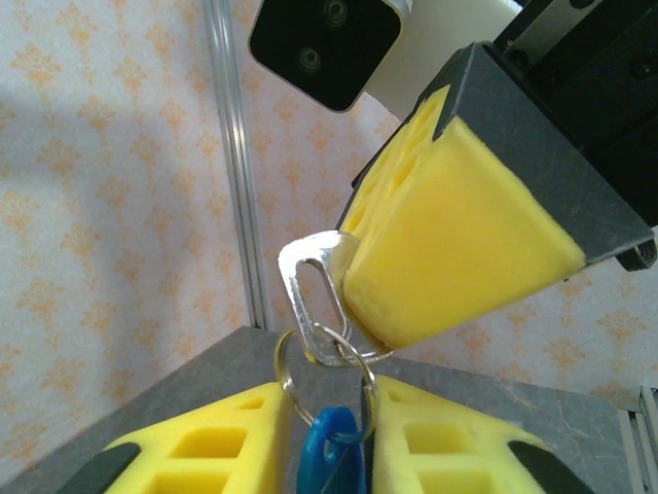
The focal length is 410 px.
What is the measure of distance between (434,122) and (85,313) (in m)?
0.68

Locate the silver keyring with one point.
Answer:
[280,360]

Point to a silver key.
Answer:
(312, 298)

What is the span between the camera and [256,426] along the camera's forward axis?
69 mm

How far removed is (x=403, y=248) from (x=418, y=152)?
0.073ft

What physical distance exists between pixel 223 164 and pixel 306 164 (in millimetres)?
186

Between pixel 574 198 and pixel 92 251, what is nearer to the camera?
pixel 574 198

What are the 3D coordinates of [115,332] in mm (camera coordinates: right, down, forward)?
(-347, 141, 669)

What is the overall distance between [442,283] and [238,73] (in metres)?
0.86

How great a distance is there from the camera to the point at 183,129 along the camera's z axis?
759 millimetres

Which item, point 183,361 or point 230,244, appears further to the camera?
point 230,244

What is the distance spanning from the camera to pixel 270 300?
37.34 inches

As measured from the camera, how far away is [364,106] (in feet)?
2.34

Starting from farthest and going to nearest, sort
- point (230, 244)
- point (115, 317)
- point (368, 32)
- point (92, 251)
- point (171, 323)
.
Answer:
1. point (230, 244)
2. point (171, 323)
3. point (115, 317)
4. point (92, 251)
5. point (368, 32)

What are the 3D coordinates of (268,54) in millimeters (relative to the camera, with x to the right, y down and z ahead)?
(-18, -65, 134)

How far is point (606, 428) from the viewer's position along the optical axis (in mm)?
537

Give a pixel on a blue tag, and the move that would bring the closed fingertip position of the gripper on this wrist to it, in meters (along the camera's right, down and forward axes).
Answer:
(330, 449), offset (0.000, 0.009, -0.007)

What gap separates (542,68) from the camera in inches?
4.24

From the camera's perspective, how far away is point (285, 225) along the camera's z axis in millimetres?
870

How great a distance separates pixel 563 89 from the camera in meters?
0.10
